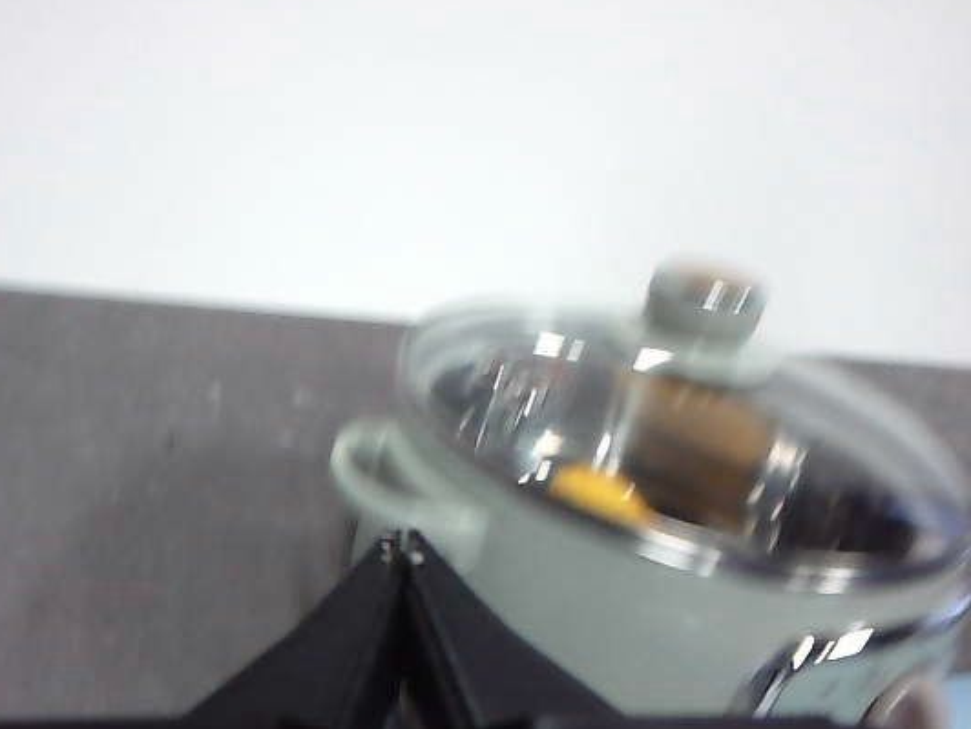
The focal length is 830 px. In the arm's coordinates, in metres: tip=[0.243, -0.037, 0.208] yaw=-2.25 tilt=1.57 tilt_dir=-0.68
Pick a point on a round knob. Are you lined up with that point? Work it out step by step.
Round knob: pixel (705, 296)
Spot straight below the gripper: below the image
Error right in the image ~ 0.121 m
Error up in the image ~ 0.205 m
Image right, in the arm's axes = (cos(yaw), sin(yaw)) = (cos(-2.25), sin(-2.25)) = (-0.628, -0.778)
Image up, in the arm's axes = (-sin(yaw), cos(yaw)) = (0.778, -0.628)
Move = error right * image right + error up * image up = 0.121 * (-0.628, -0.778) + 0.205 * (0.778, -0.628) = (0.084, -0.223) m
New position = tip + move = (0.243, -0.037) + (0.084, -0.223) = (0.327, -0.260) m
Length of the move = sqrt(0.084**2 + (-0.223)**2) = 0.238 m
Lined up (within 0.02 m)? 0.238 >= 0.02, so no
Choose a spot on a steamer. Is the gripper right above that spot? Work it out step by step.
Steamer: pixel (663, 607)
Spot straight below the gripper: below the image
Error right in the image ~ 0.096 m
Error up in the image ~ 0.106 m
Image right, in the arm's axes = (cos(yaw), sin(yaw)) = (cos(-2.25), sin(-2.25)) = (-0.628, -0.778)
Image up, in the arm's axes = (-sin(yaw), cos(yaw)) = (0.778, -0.628)
Move = error right * image right + error up * image up = 0.096 * (-0.628, -0.778) + 0.106 * (0.778, -0.628) = (0.022, -0.141) m
New position = tip + move = (0.243, -0.037) + (0.022, -0.141) = (0.265, -0.178) m
Length of the move = sqrt(0.022**2 + (-0.141)**2) = 0.143 m
Lined up (within 0.02 m)? 0.143 >= 0.02, so no
